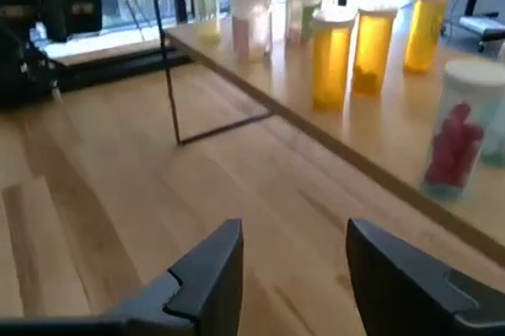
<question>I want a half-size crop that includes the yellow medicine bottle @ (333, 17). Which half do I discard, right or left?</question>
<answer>left</answer>
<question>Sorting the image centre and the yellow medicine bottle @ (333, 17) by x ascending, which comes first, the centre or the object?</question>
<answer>the centre</answer>
